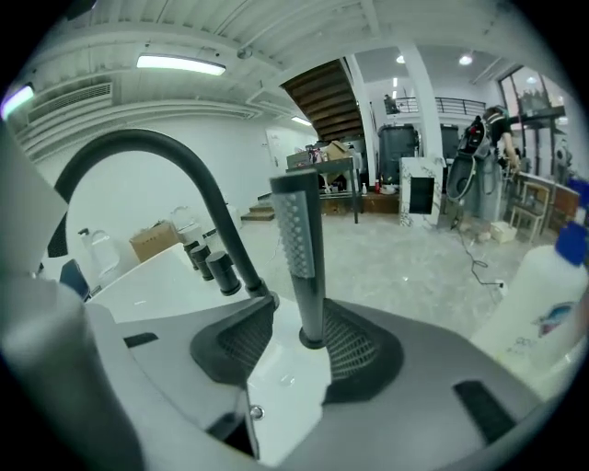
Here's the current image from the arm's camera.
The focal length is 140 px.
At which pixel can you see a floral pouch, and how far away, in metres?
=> I can't spot any floral pouch.
